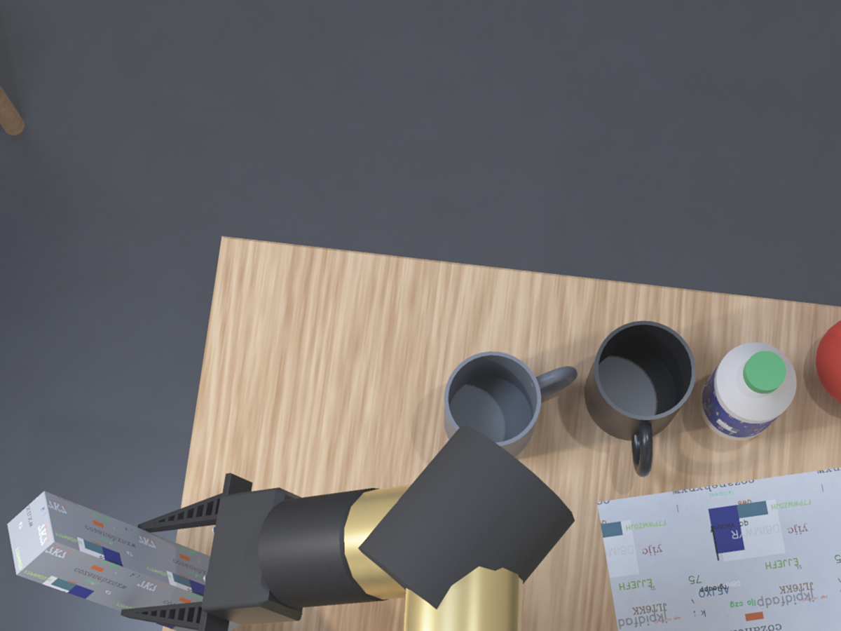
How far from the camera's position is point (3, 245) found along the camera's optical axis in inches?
94.46

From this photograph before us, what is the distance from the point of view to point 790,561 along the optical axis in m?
1.43

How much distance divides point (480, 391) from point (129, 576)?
34.4cm

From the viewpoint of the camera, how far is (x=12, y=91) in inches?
96.44

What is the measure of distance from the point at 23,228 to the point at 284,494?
130.3cm

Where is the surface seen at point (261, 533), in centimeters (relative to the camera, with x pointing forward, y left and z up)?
(117.1, 10.3, -14.1)

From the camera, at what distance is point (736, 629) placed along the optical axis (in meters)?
1.42

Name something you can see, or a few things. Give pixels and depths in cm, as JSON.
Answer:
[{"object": "mug", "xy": [500, 397], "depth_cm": 146.3}]

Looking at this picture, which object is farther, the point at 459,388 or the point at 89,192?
the point at 89,192

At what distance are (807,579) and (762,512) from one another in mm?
63

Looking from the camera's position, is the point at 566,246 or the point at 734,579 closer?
the point at 734,579

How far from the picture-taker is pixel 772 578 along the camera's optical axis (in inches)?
56.33

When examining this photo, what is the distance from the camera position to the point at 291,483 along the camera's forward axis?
1452 millimetres

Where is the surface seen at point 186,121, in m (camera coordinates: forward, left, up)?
(2.437, 0.316, 0.262)

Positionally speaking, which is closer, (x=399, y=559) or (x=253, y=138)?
(x=399, y=559)

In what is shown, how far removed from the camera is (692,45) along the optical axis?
8.059 ft

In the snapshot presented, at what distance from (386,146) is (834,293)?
2.051 feet

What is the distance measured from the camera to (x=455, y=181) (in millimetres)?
2414
